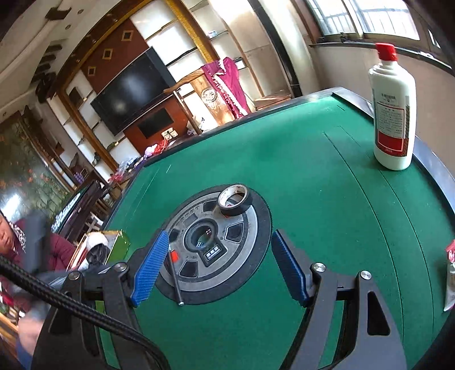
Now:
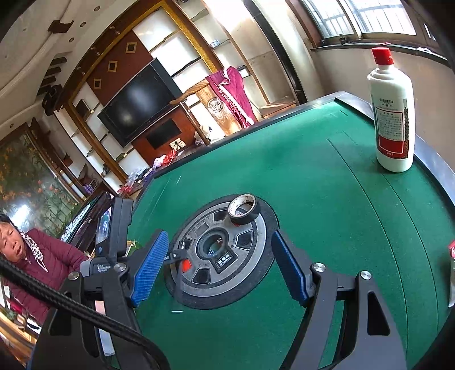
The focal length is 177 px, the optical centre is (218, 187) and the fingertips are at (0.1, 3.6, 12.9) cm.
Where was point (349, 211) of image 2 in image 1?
[345, 206]
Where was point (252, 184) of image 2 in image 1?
[244, 175]
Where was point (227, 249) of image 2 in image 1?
[216, 242]
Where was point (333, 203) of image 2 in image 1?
[328, 197]
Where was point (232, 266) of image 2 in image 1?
[221, 260]
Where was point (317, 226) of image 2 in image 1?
[312, 220]
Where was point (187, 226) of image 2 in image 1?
[176, 216]
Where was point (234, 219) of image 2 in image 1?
[224, 210]
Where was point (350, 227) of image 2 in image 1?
[345, 224]
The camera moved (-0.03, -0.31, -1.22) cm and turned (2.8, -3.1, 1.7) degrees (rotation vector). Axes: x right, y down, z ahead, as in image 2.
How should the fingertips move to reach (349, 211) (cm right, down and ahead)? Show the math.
In image 1: (345, 206)
Lens distortion: too large to triangulate
Depth by eye ~ 19.0 cm
Right of the camera ~ 17.9 cm
Down from the camera ~ 3.2 cm
Offset = (right, down, depth) - fingertips = (17.9, 3.2, 19.0) - (0.1, 3.6, 12.9) = (17.8, -0.4, 6.1) cm
Would the fingertips close on that exact spot? no
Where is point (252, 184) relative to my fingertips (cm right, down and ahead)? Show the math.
In image 1: (244, 175)
Lens distortion: small
Corrected for the turn = (244, 175) rotated by (-2.8, 3.1, -1.7) degrees = (254, 183)
Shift in x = 254 - 252 = 2 px, too small to triangulate
Depth by eye ~ 35.4 cm
Right of the camera ~ 7.0 cm
Down from the camera ~ -0.6 cm
Offset = (right, down, depth) - fingertips = (7.0, -0.6, 35.4) - (0.1, 3.6, 12.9) = (6.9, -4.2, 22.5) cm
Would the fingertips close on that exact spot? no
